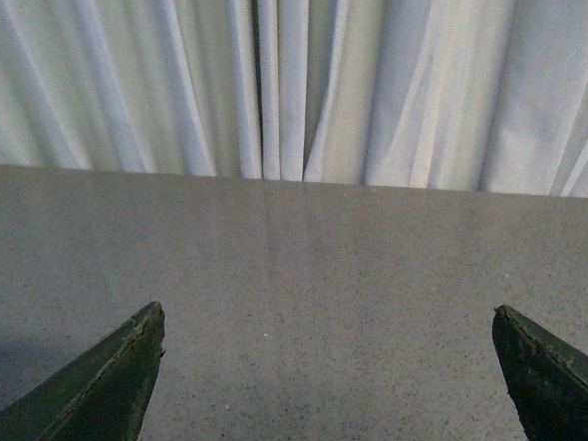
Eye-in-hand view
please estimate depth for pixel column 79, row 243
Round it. Estimated at 53 centimetres.
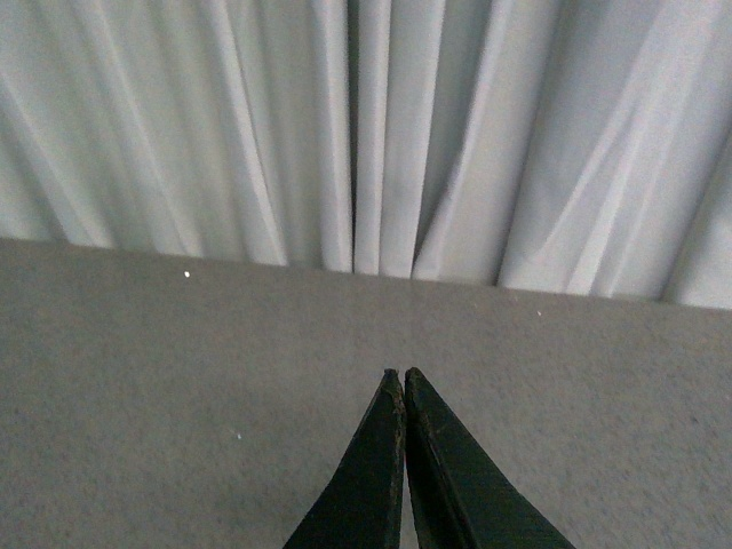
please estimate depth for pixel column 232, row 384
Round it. Estimated at 40 centimetres.
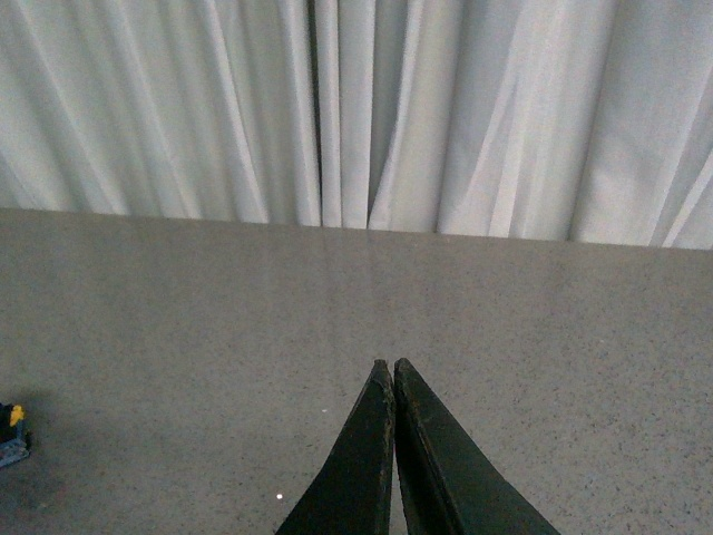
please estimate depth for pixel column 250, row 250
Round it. Estimated at 62 centimetres.
